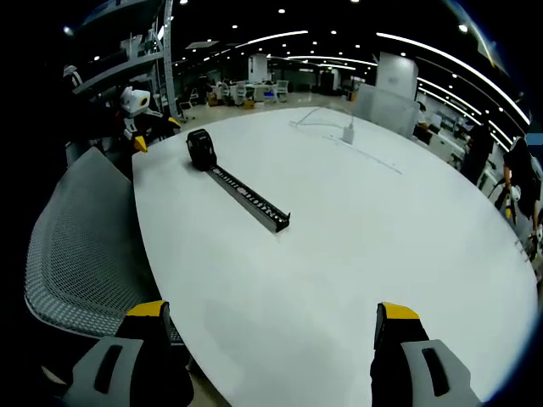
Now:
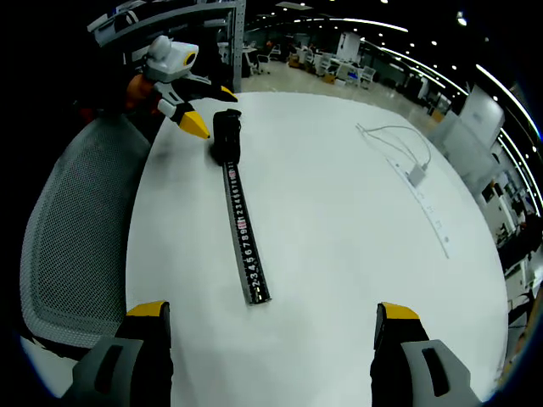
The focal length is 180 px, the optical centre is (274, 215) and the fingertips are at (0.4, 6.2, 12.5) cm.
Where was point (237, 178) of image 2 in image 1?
[222, 171]
